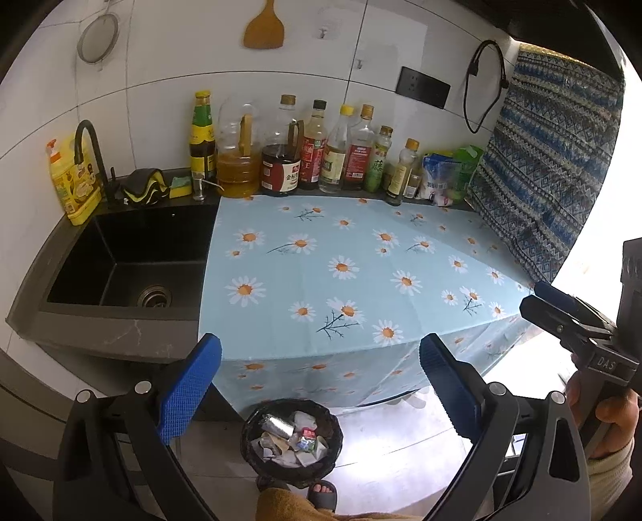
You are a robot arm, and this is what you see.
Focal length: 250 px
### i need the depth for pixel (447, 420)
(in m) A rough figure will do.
1.05

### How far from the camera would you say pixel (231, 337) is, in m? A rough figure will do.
0.34

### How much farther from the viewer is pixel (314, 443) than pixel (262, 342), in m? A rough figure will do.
0.20

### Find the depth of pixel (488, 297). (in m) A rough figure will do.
0.48

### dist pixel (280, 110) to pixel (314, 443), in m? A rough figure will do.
0.83

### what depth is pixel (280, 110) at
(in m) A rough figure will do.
0.48

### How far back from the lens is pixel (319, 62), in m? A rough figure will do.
0.46

